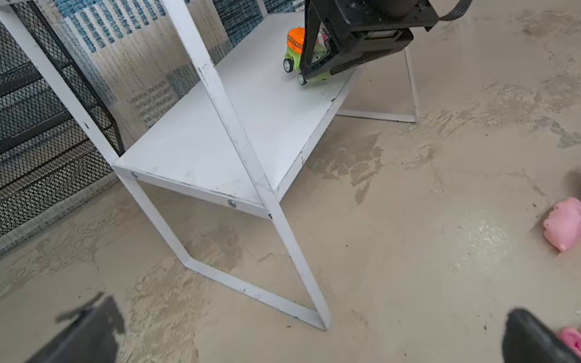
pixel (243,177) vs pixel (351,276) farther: pixel (351,276)
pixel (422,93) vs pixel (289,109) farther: pixel (422,93)
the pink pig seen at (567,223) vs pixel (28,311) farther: pixel (28,311)
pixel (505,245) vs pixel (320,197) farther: pixel (320,197)
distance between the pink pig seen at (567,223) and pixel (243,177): 28.7 centimeters
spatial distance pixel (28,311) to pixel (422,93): 59.8 centimeters
